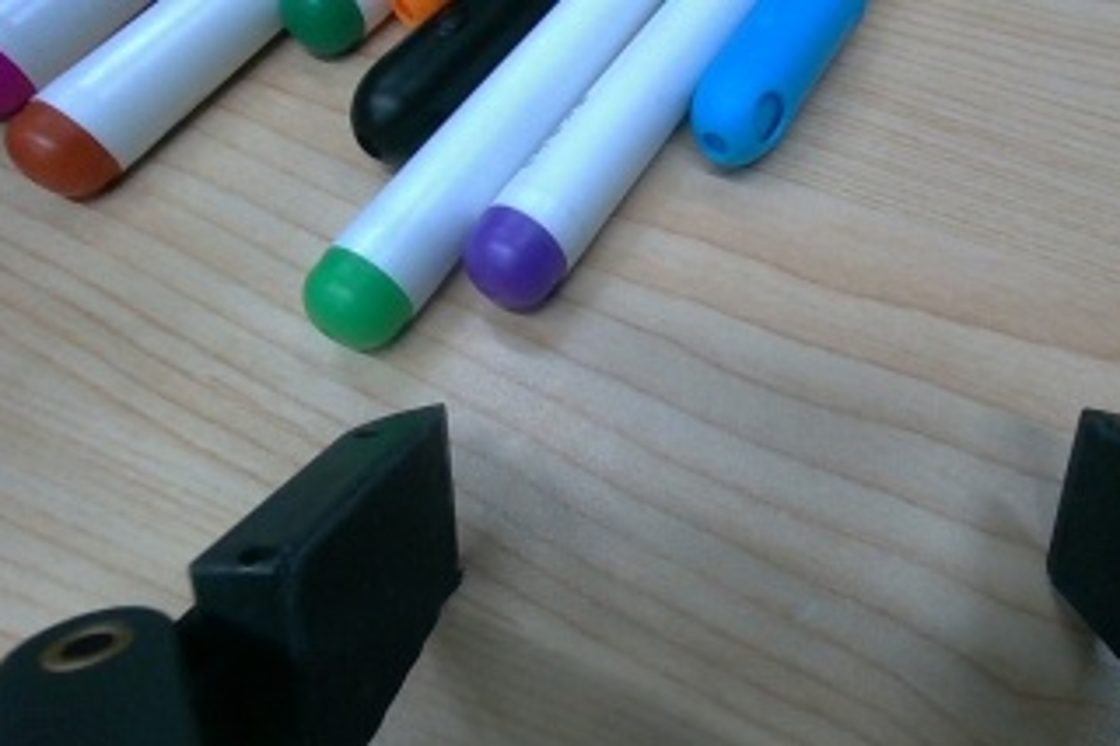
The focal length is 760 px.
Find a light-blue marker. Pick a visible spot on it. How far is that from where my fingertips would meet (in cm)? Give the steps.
Where the fingertips would meet: at (738, 464), depth ≈ 11.2 cm
Light-blue marker: at (764, 75), depth ≈ 12.5 cm
Forward = object depth − fingertip depth = 12.5 − 11.2 = 1.3 cm
Right of the fingertips ≈ 0.5 cm
Down from the fingertips ≈ -6.3 cm
Total distance = √(forward² + right² + down²) = √(1.3² + 0.5² + (-6.3)²) = 6.5 cm
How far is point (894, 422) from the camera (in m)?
0.113
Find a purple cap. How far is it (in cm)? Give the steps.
Location: (516, 267)
Edges: (479, 225), (548, 295)
Apparent span = √((548 − 479)² + (295 − 225)²) = 98 px
Physical span ≈ 1.4 cm
Distance = focal length × physical span ÷ apparent span = 760 × 1.4 ÷ 98 = 10.9 cm
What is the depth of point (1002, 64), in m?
0.148
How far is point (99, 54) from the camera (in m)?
0.130
